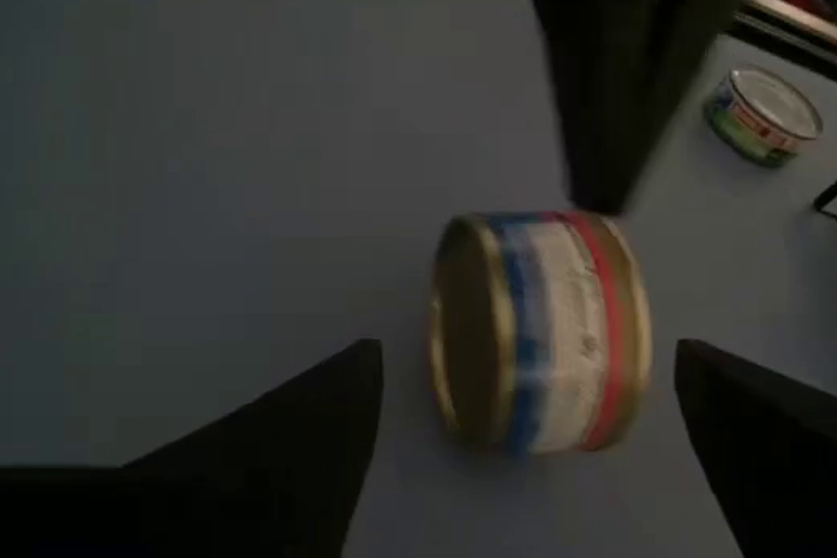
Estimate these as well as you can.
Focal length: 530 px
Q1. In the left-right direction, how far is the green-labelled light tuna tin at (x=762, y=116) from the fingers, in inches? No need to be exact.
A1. Right by 8 inches.

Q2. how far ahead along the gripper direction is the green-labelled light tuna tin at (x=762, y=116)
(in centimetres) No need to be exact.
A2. 30 centimetres.

